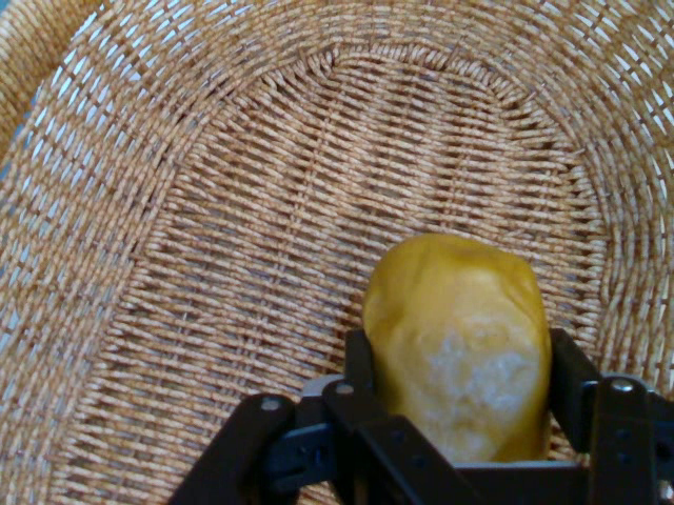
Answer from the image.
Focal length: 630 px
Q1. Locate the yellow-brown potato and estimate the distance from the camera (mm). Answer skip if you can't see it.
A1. (x=464, y=336), 159 mm

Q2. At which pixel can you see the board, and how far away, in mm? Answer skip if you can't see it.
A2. skip

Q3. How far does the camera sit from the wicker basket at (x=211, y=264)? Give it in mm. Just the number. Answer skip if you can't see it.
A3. 248

